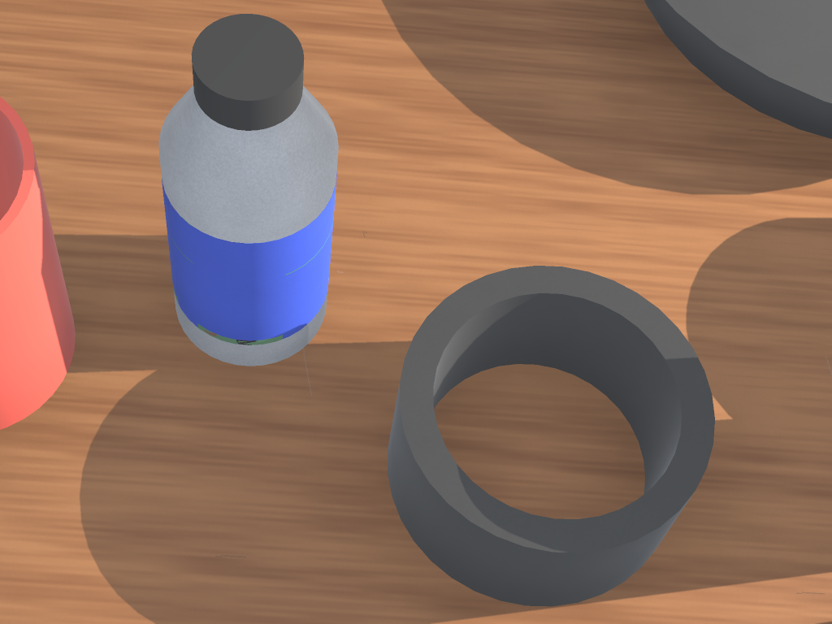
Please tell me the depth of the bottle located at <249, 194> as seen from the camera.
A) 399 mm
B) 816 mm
A
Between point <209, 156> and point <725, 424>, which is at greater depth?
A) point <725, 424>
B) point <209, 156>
A
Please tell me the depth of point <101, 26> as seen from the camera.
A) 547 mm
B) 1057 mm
A
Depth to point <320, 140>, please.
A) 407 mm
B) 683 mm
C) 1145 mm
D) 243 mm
A
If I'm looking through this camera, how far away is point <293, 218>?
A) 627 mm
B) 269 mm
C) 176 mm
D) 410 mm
D
